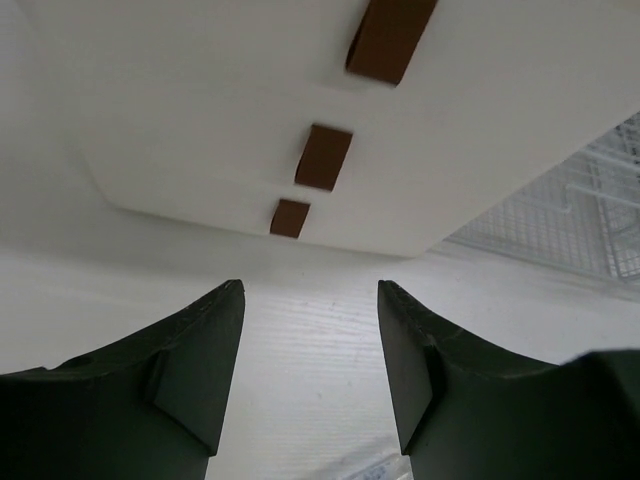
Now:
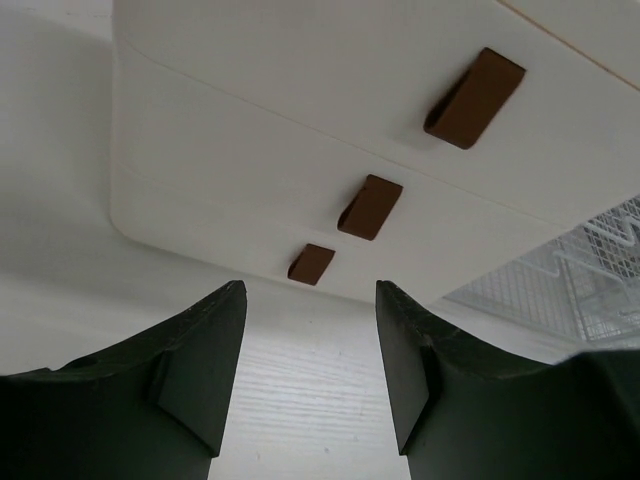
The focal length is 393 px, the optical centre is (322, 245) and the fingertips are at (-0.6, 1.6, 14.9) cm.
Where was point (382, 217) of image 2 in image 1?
[337, 166]
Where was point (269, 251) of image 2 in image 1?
[246, 209]
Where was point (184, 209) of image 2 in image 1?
[152, 176]
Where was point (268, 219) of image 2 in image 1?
[231, 178]
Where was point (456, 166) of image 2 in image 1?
[395, 103]
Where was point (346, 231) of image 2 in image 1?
[304, 184]
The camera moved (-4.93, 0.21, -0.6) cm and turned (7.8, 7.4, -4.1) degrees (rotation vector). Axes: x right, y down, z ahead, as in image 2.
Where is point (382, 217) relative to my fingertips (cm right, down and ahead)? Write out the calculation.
Match in image 1: (337, 166)
Lens distortion: small
Without the rotation = (337, 166) rotated by (-7.8, -7.4, 4.1) degrees = (290, 220)
Parallax in x = 290 - 382 = -92 px
Pixels from centre = 290 - 322 = -32 px
Depth = (focal length * move right - pixels from centre * move ahead) / parallax = (393 * (-4.93) - (-32) * (-0.6)) / (-92) = (-1937.49 - 19.2) / (-92) = -1956.69 / (-92) = 21.3 cm
Right of the camera = (x - centre x) * depth / focal length = (382 - 322) * 21.3 / 393 = 3.3 cm
Down from the camera = (y - centre y) * depth / focal length = (217 - 245) * 21.3 / 393 = -1.5 cm
Offset = (right, down, depth) - fingertips = (3.3, -1.5, 21.3) - (-0.6, 1.6, 14.9) = (3.9, -3.1, 6.4) cm
If I closed now, would that point be between the fingertips? no
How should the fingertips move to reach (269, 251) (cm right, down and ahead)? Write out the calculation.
Match in image 1: (246, 209)
Lens distortion: small
Without the rotation = (246, 209) rotated by (-7.8, -7.4, 4.1) degrees = (193, 255)
Parallax in x = 193 - 269 = -76 px
Pixels from centre = 193 - 322 = -129 px
Depth = (focal length * move right - pixels from centre * move ahead) / parallax = (393 * (-4.93) - (-129) * (-0.6)) / (-76) = (-1937.49 - 77.4) / (-76) = -2014.89 / (-76) = 26.5 cm
Right of the camera = (x - centre x) * depth / focal length = (269 - 322) * 26.5 / 393 = -3.6 cm
Down from the camera = (y - centre y) * depth / focal length = (251 - 245) * 26.5 / 393 = 0.4 cm
Offset = (right, down, depth) - fingertips = (-3.6, 0.4, 26.5) - (-0.6, 1.6, 14.9) = (-3.0, -1.2, 11.6) cm
If I closed now, would that point be between the fingertips? no
